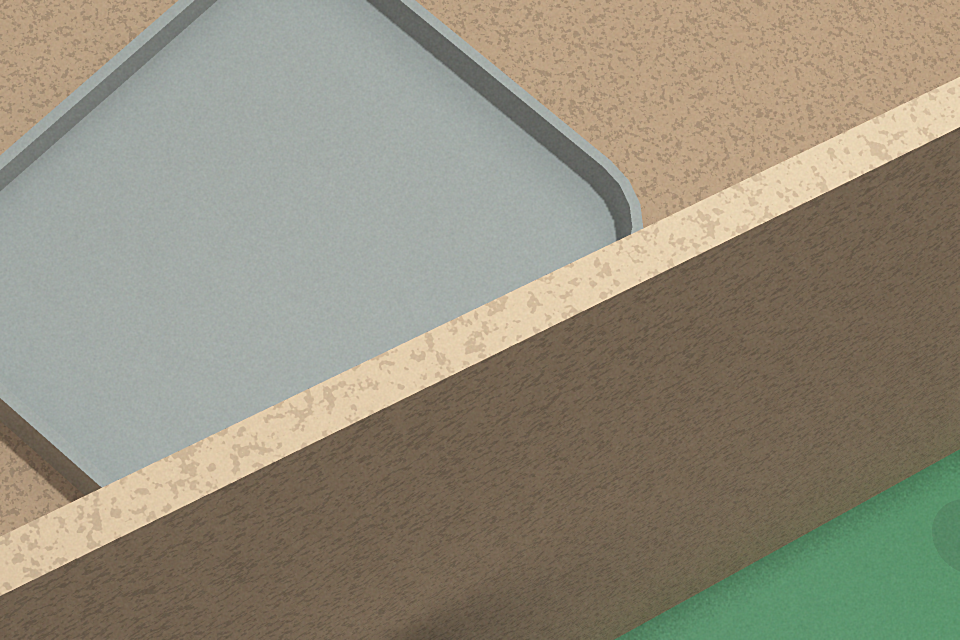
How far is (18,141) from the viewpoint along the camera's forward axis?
0.467 metres

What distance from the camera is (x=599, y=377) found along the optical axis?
27.0cm

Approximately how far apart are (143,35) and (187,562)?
0.837 feet

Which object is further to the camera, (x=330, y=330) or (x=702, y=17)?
(x=702, y=17)

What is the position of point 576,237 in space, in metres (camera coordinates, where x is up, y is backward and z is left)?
(0.017, -0.490, -0.020)

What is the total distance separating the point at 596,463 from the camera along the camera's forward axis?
31.0 centimetres

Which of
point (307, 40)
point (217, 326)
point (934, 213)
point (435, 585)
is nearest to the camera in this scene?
point (934, 213)

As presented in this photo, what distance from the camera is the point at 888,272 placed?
1.000 feet

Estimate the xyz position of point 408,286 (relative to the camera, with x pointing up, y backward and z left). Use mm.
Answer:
(7, -479, 15)

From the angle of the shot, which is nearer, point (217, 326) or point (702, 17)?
point (217, 326)

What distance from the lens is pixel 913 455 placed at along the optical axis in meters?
0.463

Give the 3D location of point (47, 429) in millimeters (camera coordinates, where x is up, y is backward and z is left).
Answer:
(-21, -443, 82)

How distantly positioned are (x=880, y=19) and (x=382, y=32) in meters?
0.116

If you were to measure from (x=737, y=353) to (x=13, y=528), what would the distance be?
195 mm

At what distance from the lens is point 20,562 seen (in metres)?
0.221

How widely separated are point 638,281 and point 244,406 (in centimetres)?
22.7

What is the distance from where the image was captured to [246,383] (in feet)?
1.521

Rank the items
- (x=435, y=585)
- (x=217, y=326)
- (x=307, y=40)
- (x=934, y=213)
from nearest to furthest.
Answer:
1. (x=934, y=213)
2. (x=435, y=585)
3. (x=217, y=326)
4. (x=307, y=40)

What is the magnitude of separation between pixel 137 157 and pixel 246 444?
0.850 feet

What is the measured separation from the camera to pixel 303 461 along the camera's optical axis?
0.235 meters

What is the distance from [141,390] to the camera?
1.507 ft

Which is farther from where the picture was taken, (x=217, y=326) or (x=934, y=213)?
(x=217, y=326)

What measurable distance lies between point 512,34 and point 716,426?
0.648 ft
